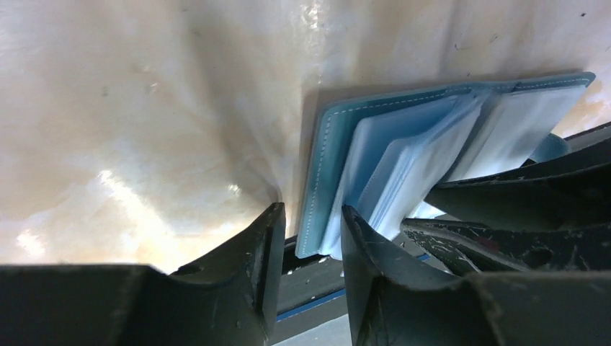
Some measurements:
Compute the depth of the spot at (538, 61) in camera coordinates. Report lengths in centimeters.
14.6

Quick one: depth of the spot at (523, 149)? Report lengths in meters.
0.179

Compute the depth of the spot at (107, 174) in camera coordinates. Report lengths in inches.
4.2

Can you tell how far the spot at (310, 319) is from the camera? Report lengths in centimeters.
27.3

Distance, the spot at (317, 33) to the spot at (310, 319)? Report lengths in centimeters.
24.6

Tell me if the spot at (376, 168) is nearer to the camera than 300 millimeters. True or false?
true

